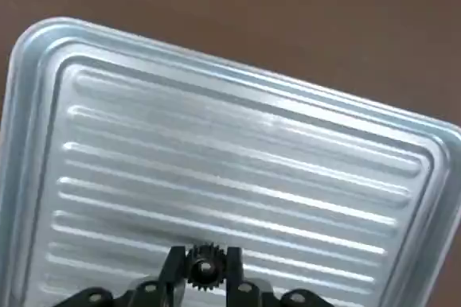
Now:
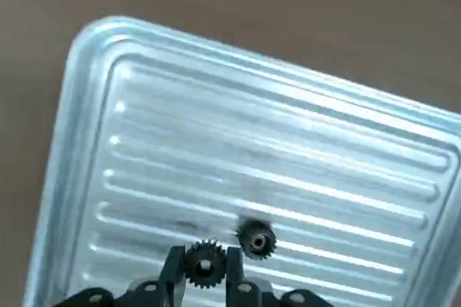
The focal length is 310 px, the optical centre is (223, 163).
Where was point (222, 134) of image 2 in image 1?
[182, 139]
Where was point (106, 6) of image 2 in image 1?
[53, 4]
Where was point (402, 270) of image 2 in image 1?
[372, 279]
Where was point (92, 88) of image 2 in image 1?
[39, 92]
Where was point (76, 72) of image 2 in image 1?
[20, 76]
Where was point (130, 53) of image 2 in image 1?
[79, 56]
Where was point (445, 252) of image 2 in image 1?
[417, 259]
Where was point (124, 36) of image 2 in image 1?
[71, 38]
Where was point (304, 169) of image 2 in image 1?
[270, 176]
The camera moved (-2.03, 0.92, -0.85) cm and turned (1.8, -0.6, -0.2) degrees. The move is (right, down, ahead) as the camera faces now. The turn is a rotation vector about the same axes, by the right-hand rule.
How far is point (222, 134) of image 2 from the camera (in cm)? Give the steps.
Match in image 1: (182, 139)
Lens distortion: small
With the camera's turn undone = (182, 139) rotated by (-1.8, 0.6, 0.2) degrees = (185, 149)
Parallax in x = 185 - 222 = -37 px
Pixels from centre = 185 - 223 = -38 px
Depth = (focal length · move right - pixels from centre · move ahead) / parallax = (310 · (-2.03) - (-38) · (-0.85)) / (-37) = (-629.3 - 32.3) / (-37) = -661.6 / (-37) = 17.9 cm
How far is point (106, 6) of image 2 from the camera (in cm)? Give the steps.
Match in image 1: (53, 4)
Lens distortion: small
With the camera's turn undone = (53, 4) rotated by (-1.8, 0.6, 0.2) degrees = (60, 16)
Parallax in x = 60 - 106 = -46 px
Pixels from centre = 60 - 223 = -163 px
Depth = (focal length · move right - pixels from centre · move ahead) / parallax = (310 · (-2.03) - (-163) · (-0.85)) / (-46) = (-629.3 - 138.55) / (-46) = -767.85 / (-46) = 16.7 cm
